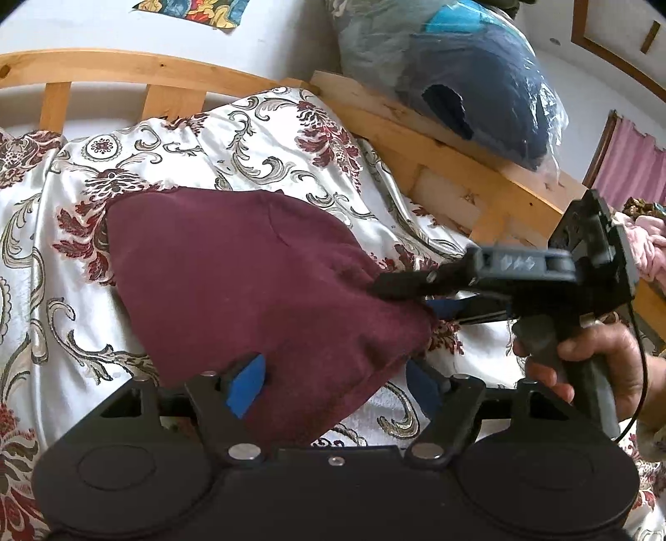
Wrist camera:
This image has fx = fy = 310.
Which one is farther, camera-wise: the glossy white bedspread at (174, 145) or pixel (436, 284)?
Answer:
The glossy white bedspread at (174, 145).
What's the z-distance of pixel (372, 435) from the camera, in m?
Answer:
0.205m.
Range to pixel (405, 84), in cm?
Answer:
43.7cm.
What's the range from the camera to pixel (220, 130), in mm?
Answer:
402mm.
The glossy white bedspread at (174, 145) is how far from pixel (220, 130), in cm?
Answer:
7.8cm.
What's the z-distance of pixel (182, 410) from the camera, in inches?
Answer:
3.3in.
